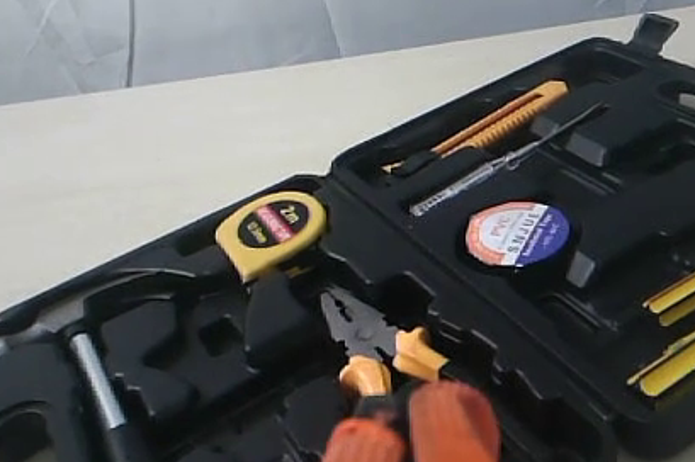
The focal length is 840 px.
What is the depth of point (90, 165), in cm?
64.1
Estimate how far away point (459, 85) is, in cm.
62.4
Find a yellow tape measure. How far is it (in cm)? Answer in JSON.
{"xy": [281, 223], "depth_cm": 44.3}
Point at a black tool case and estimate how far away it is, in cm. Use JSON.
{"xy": [665, 187], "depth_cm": 40.9}
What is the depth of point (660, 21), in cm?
53.6
